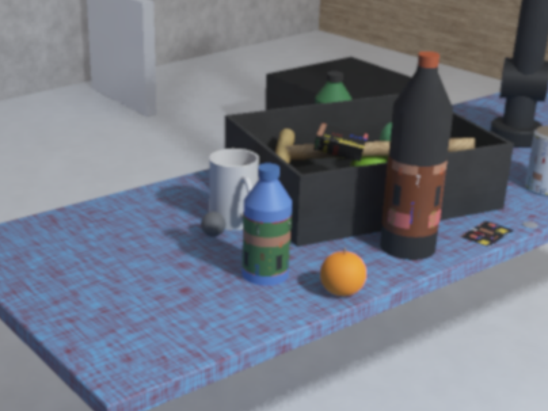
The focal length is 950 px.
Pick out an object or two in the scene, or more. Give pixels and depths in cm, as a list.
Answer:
- box (341, 141): 163.2 cm
- ball (213, 224): 150.2 cm
- bottle (266, 229): 134.8 cm

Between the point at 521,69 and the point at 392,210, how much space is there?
23.44 inches

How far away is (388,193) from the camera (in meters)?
1.458

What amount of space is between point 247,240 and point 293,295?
102mm

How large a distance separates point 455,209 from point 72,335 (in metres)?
0.698

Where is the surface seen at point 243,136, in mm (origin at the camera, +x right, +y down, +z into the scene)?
(-52, -117, 1634)

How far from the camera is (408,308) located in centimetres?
263.8

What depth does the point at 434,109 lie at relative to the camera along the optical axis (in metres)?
1.380

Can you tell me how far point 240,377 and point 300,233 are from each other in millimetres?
901

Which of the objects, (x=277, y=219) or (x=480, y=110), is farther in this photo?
(x=480, y=110)

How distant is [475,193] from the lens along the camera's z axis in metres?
1.619

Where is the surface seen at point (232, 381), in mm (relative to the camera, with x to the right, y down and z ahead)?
(-100, 426, 2289)

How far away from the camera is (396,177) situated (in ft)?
4.702

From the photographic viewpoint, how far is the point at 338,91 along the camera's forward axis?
71.22 inches

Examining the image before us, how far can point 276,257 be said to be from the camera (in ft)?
4.493

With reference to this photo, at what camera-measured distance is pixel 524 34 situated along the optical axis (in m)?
1.851
